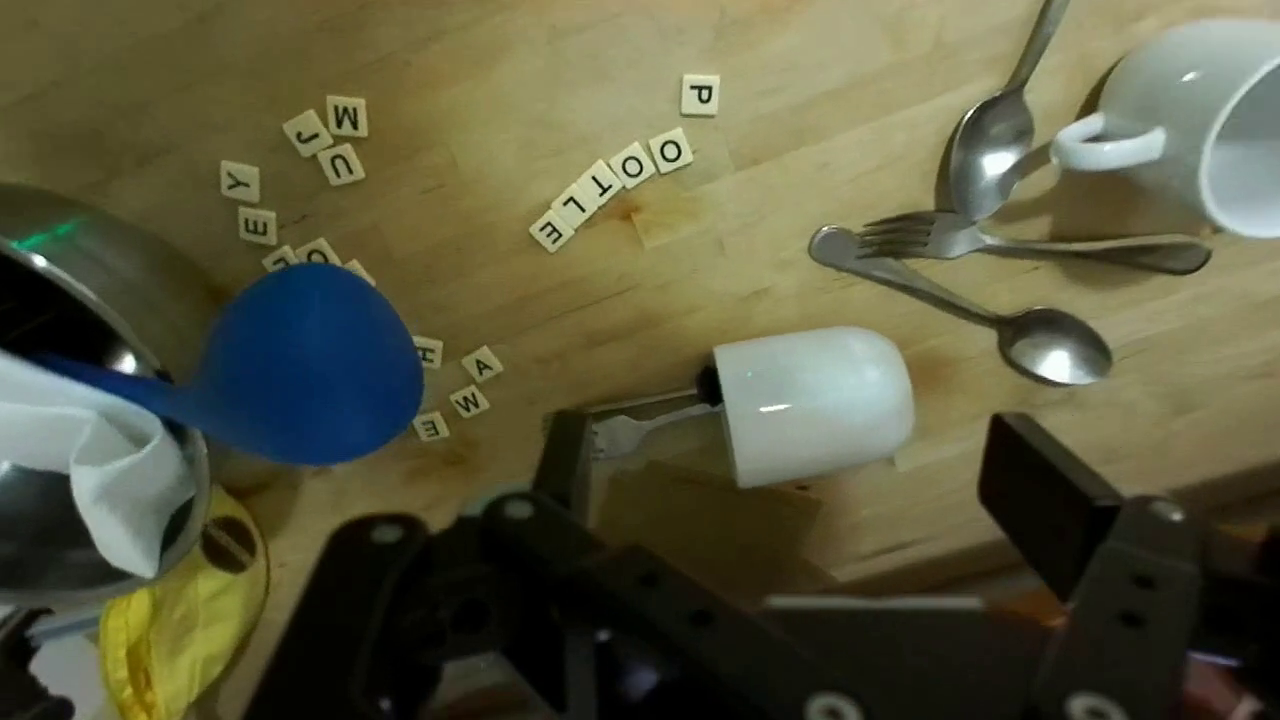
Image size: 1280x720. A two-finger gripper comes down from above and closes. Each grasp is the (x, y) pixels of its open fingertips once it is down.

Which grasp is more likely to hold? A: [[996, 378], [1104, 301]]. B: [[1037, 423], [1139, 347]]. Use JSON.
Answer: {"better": "A", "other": "misses"}

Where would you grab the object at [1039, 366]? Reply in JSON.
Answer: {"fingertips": [[1020, 379], [1085, 298]]}

